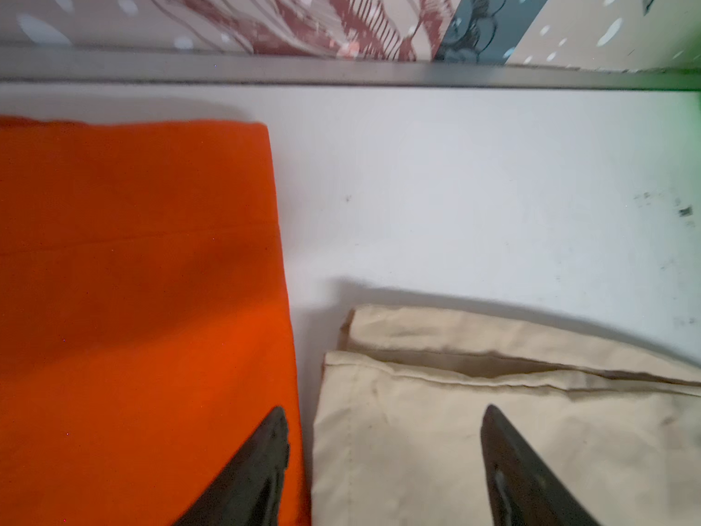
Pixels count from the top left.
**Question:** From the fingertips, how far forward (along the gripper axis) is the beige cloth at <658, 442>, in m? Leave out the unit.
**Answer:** 0.09

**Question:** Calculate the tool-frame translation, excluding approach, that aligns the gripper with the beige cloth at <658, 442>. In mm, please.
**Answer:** right 217 and down 150

